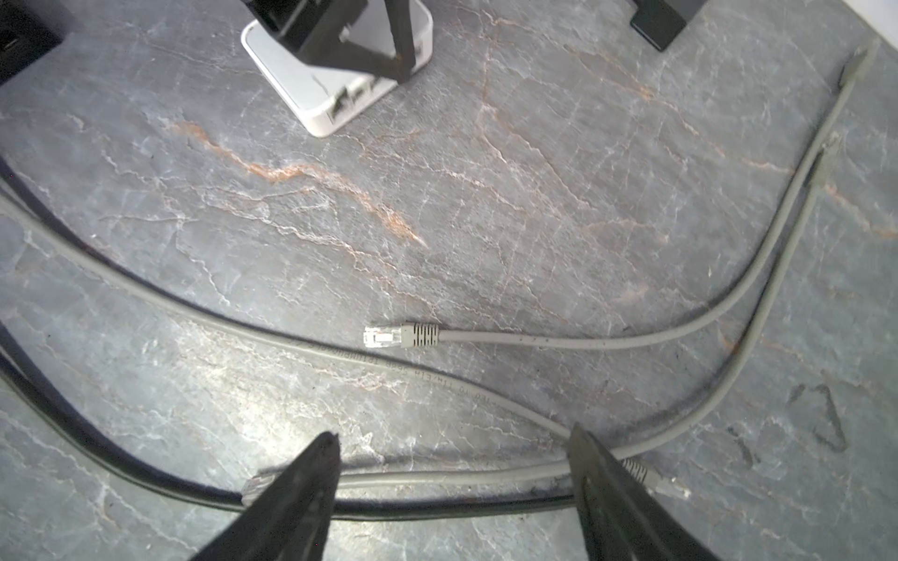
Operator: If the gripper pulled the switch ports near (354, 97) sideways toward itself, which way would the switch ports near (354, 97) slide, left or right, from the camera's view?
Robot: right
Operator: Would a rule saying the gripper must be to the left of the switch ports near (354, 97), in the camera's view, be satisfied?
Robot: no
